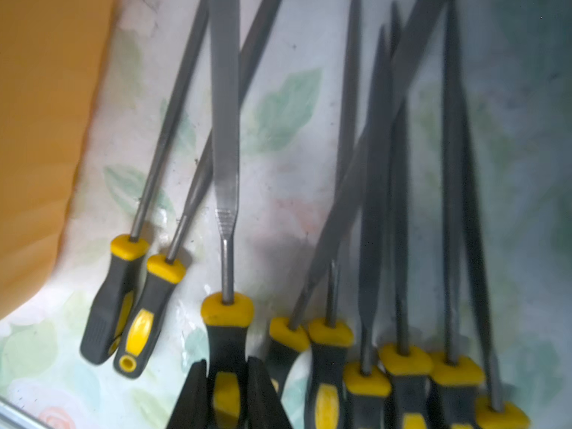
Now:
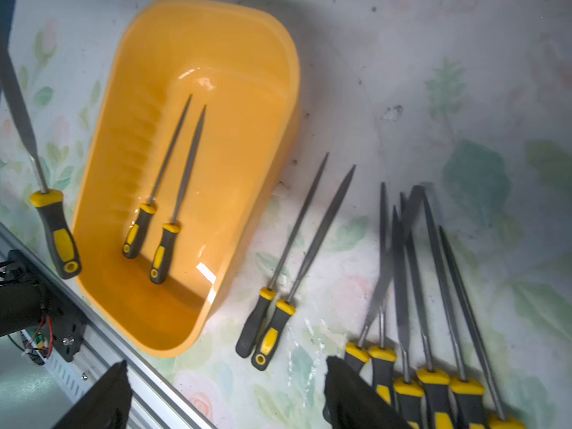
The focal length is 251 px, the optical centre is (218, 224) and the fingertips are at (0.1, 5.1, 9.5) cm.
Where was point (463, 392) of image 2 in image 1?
[449, 384]
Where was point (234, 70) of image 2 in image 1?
out of view
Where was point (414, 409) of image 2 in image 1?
[373, 412]
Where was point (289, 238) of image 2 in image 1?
[164, 131]
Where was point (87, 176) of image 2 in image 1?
out of view
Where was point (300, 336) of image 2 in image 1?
[196, 313]
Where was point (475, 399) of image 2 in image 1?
[466, 389]
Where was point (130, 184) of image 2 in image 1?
out of view
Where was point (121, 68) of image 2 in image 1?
out of view
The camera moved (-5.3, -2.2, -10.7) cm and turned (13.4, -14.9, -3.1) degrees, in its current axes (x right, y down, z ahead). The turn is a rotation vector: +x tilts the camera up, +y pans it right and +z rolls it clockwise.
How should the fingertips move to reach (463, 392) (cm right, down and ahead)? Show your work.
Same point in image 1: (449, 384)
Lens distortion: small
With the camera's turn undone = (449, 384) rotated by (-13.4, 14.9, 3.1) degrees = (706, 618)
Parallax in x = 706 - 463 = 243 px
Pixels from centre = 706 - 218 = 488 px
Depth = (focal length * move right - pixels from centre * move ahead) / parallax = (251 * (-5.3) - 488 * (-10.7)) / 243 = (-1330.3 - (-5221.6)) / 243 = 3891.3 / 243 = 16.0 cm
Right of the camera ~ 15.7 cm
Down from the camera ~ 10.1 cm
From the fingertips = (right, down, depth) - fingertips = (15.7, 10.1, 16.0) - (0.1, 5.1, 9.5) = (15.6, 5.0, 6.5) cm
If I closed now, would that point be between the fingertips? no
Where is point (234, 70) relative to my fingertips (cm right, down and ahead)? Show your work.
Same point in image 1: out of view, so can't triangulate
Estimated depth ~ 23.4 cm
Right of the camera ~ 1.5 cm
Down from the camera ~ -13.4 cm
From the fingertips = (right, down, depth) - fingertips = (1.5, -13.4, 23.4) - (0.1, 5.1, 9.5) = (1.4, -18.5, 13.9) cm
If I closed now, would that point be between the fingertips? no
